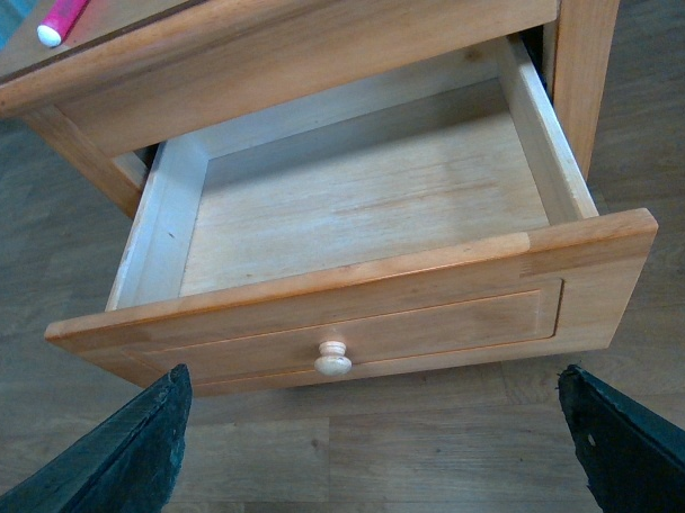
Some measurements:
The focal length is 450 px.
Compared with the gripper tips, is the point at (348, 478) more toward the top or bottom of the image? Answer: bottom
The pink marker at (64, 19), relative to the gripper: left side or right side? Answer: left
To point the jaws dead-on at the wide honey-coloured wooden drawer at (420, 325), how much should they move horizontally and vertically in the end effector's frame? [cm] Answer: 4.9 cm to the right, 9.9 cm down
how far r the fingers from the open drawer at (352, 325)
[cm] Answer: 18.3 cm
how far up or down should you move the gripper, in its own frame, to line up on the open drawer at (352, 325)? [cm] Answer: 9.9 cm down
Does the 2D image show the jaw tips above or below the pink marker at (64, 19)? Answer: below
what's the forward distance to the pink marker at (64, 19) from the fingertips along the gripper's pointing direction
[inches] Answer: 11.9 in
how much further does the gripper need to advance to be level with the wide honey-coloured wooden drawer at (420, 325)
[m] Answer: 0.153 m
